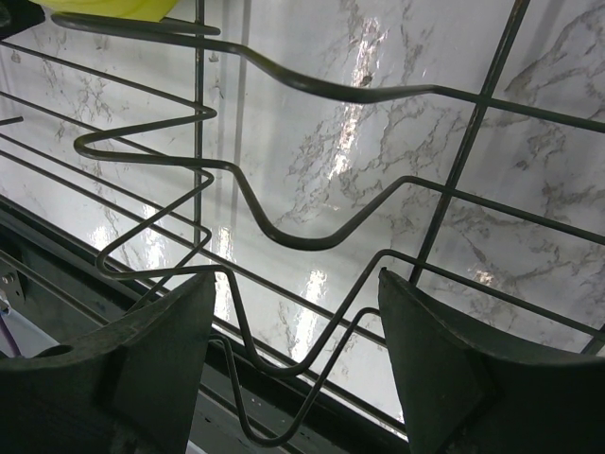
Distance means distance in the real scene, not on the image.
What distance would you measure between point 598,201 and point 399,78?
8.0 cm

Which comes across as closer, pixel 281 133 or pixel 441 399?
pixel 441 399

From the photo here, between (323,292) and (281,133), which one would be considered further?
(323,292)

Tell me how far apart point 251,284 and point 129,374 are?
0.148 meters

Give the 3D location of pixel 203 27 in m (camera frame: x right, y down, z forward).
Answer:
(-0.043, -0.089, 0.164)

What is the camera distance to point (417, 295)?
113 millimetres

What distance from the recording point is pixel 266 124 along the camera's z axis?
0.568 feet

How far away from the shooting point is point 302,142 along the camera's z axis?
168 millimetres

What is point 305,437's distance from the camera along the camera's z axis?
256 mm

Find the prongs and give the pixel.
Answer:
[312,241]

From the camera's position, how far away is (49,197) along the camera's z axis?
0.300 meters

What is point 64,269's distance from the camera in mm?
335

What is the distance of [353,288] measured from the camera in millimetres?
184

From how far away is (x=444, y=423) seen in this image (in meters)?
0.082

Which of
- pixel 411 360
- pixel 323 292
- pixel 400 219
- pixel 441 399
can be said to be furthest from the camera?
pixel 323 292

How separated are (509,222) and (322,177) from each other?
7.9cm

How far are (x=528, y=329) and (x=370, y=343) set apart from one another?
7.5 centimetres

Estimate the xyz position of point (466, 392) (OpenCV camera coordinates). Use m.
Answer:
(0.032, 0.032, 0.071)
